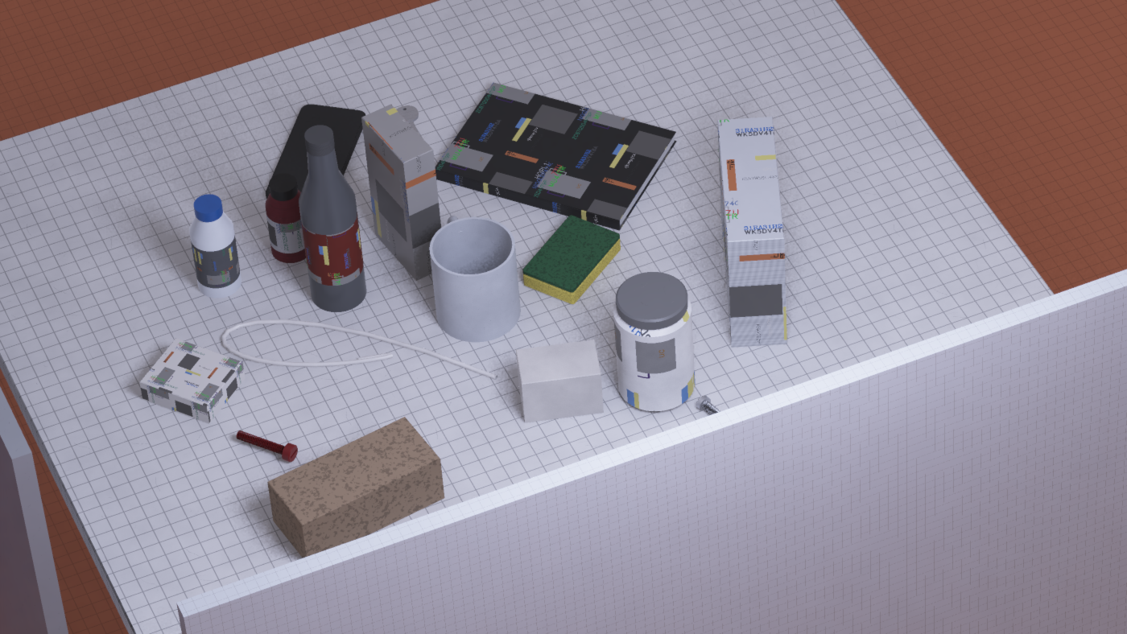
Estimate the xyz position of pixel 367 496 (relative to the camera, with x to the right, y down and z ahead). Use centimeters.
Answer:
(-19.8, 18.2, 449.0)

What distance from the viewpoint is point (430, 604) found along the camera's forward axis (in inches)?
163.67

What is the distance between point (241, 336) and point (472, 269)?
257 millimetres

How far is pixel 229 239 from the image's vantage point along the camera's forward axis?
4.739m

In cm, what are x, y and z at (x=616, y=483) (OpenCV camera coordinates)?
(4.9, 15.6, 415.2)

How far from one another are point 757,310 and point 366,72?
0.633 m

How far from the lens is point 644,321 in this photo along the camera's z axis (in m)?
4.535

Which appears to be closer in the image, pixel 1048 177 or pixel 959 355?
pixel 959 355

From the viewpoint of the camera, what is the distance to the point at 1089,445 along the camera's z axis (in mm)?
4404

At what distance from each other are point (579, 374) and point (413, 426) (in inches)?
7.20

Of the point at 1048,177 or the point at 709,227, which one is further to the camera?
the point at 1048,177

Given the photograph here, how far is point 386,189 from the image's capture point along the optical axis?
474.6 centimetres

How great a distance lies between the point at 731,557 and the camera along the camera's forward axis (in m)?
4.292

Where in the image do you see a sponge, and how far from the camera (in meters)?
(571, 259), 4.763 meters

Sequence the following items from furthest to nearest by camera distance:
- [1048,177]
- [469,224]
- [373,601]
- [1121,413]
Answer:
[1048,177] > [469,224] > [1121,413] > [373,601]

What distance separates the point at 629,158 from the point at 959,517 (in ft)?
2.278

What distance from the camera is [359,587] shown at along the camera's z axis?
410.1 cm

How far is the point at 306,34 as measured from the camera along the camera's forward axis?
6241 millimetres

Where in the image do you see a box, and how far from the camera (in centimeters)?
[357,488], 449.2 centimeters
